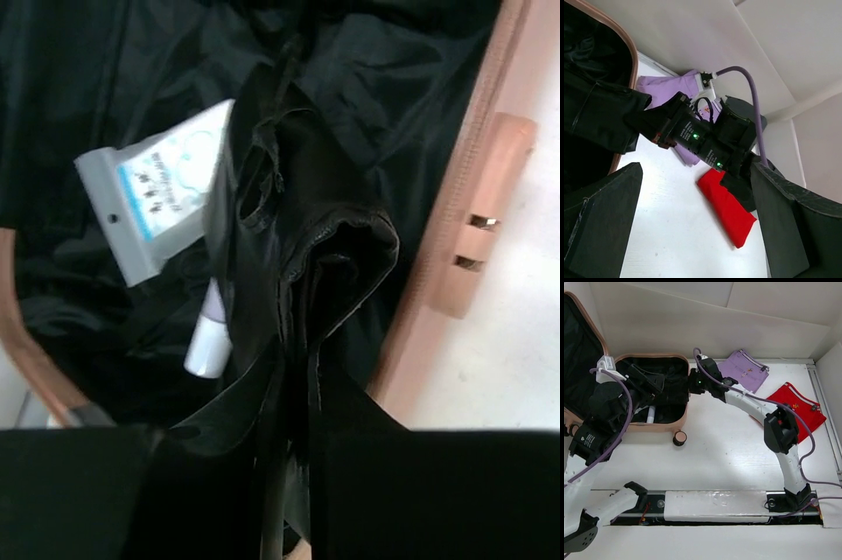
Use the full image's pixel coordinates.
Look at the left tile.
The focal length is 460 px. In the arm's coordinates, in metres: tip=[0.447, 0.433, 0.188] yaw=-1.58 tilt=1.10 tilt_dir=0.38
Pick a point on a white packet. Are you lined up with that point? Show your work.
White packet: pixel (160, 198)
Going straight down, the gripper lands at: (463, 334)
Offset right in the picture ≈ -0.201 m
Offset up in the picture ≈ 0.102 m
Picture right, in the arm's axes = (cos(yaw), sin(yaw)) = (cos(-1.58), sin(-1.58)) = (-0.009, -1.000)
Picture up, in the arm's axes = (-sin(yaw), cos(yaw)) = (1.000, -0.009)
Move = offset right · picture right + offset up · picture up = -0.201 · (-0.009, -1.000) + 0.102 · (1.000, -0.009) = (0.104, 0.200) m
Target = tip + move = (0.447, 0.433) + (0.104, 0.200) = (0.551, 0.633) m
Distance to move = √(0.104² + 0.200²) = 0.225 m
Lined up (within 0.02 m)? 0.225 ≥ 0.02, so no
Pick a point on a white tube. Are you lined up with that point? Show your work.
White tube: pixel (206, 338)
Going straight down, the gripper lands at: (463, 334)
Offset right in the picture ≈ -0.183 m
Offset up in the picture ≈ -0.002 m
Picture right, in the arm's axes = (cos(yaw), sin(yaw)) = (cos(-1.58), sin(-1.58)) = (-0.009, -1.000)
Picture up, in the arm's axes = (-sin(yaw), cos(yaw)) = (1.000, -0.009)
Move = offset right · picture right + offset up · picture up = -0.183 · (-0.009, -1.000) + (-0.002) · (1.000, -0.009) = (0.000, 0.183) m
Target = tip + move = (0.447, 0.433) + (0.000, 0.183) = (0.447, 0.616) m
Distance to move = √(0.000² + 0.183²) = 0.183 m
Lined up (within 0.02 m)? 0.183 ≥ 0.02, so no
